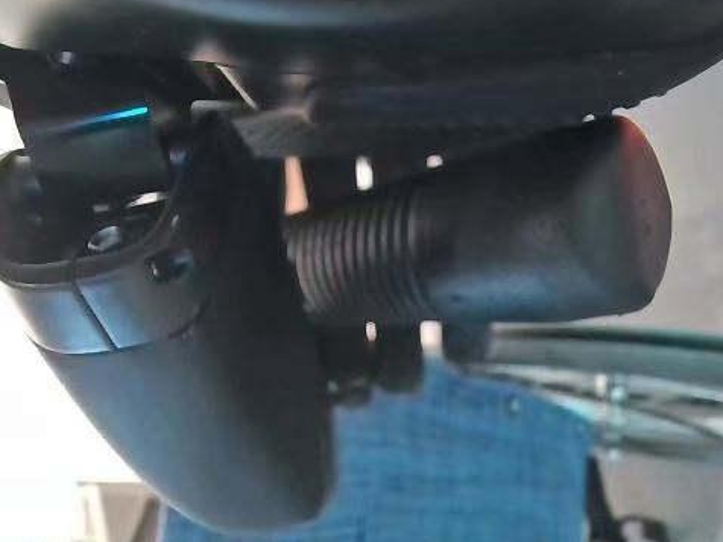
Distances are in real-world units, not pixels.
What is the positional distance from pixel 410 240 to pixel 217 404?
4.3 cm

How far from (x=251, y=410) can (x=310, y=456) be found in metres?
0.019

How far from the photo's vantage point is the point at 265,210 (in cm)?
6.8

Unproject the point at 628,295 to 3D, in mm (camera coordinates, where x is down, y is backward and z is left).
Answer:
(4, -75, -42)

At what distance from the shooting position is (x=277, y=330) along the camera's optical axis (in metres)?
0.069

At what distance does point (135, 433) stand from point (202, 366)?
1.7 cm

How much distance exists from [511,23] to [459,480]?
0.770ft

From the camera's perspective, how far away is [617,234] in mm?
72

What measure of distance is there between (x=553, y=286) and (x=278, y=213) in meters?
0.045

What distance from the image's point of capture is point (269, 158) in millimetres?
83

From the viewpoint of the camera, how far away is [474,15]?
47mm

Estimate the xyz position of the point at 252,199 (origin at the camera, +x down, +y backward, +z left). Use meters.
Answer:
(-0.010, -0.066, 0.016)

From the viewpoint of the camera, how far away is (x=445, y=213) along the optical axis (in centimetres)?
8.2

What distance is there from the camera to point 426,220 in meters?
0.083

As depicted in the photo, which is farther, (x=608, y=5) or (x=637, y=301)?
(x=637, y=301)

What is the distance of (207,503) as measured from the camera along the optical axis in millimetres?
75

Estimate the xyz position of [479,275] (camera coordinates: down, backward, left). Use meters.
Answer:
(0.001, -0.078, -0.020)

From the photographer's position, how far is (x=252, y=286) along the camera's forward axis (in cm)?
6.4

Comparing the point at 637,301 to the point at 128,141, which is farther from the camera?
the point at 637,301

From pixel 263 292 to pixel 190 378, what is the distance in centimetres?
1.6
